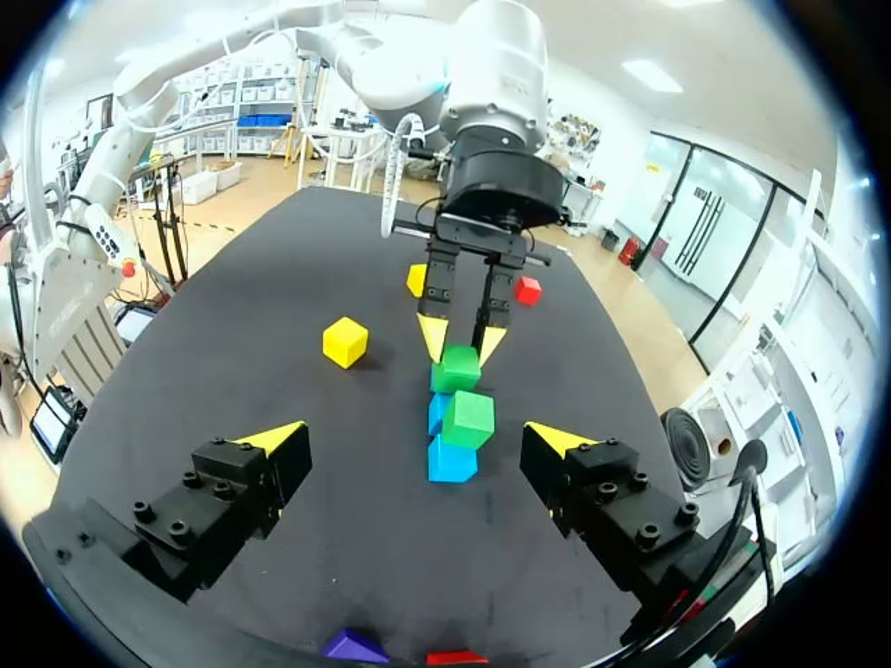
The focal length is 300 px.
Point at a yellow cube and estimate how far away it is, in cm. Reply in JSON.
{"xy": [344, 340], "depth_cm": 25.4}
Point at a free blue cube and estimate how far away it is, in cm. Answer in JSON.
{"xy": [450, 462], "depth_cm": 19.3}
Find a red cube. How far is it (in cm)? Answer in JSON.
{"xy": [526, 285], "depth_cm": 42.4}
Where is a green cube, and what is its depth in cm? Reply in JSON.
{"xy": [468, 423], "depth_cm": 18.7}
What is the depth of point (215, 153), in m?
3.34
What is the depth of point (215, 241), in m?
1.66
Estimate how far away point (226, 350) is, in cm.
24.1
